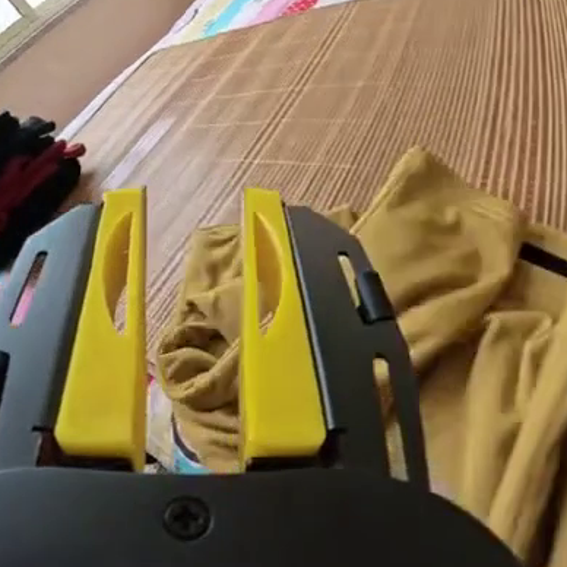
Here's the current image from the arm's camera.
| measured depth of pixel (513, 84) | 469 mm |
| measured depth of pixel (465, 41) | 558 mm |
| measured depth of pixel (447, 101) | 504 mm |
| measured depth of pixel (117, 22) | 1492 mm |
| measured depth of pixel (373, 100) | 568 mm |
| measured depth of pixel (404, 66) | 583 mm |
